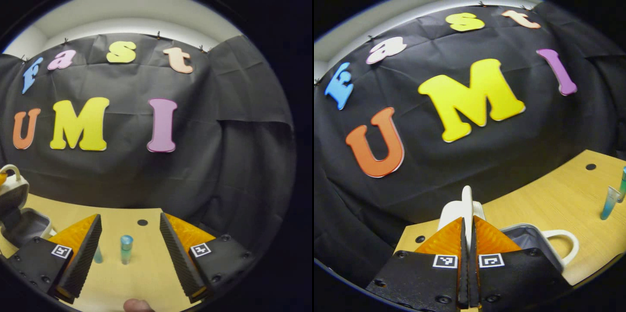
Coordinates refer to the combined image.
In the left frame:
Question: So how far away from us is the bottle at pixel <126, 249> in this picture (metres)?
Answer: Approximately 0.307 metres

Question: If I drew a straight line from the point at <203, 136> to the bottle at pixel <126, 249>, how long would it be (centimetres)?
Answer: Approximately 81.5 centimetres

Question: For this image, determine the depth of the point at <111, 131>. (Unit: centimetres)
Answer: Approximately 72.3 centimetres

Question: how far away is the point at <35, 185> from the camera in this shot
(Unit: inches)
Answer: Approximately 26.0 inches

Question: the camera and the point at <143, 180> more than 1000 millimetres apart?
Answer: No

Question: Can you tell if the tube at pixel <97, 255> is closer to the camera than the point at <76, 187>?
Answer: Yes

